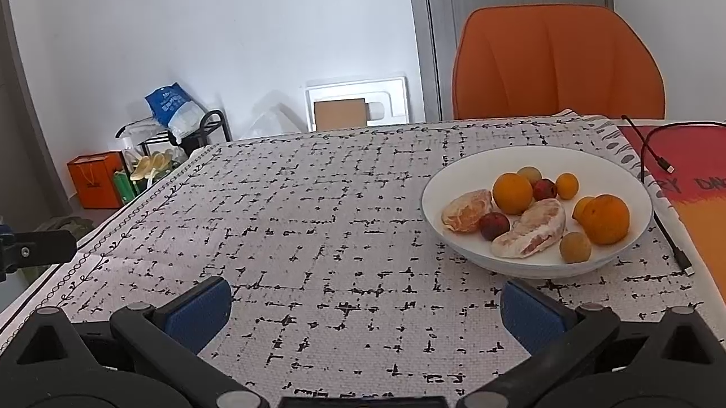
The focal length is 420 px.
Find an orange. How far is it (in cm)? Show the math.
Position in the image: (513, 192)
Endpoints: (492, 193), (533, 193)
Span in the image = 533 − 492 = 41 px
True span ≈ 3.8 cm
Depth = focal length × true span ÷ span in the image = 420 × 3.8 ÷ 41 = 38.9 cm
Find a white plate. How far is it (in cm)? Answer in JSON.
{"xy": [598, 175], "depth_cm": 37.6}
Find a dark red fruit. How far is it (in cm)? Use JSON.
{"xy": [494, 224], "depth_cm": 34.6}
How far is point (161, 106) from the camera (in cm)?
190.6
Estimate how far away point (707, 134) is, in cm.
48.4
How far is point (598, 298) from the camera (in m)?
0.27
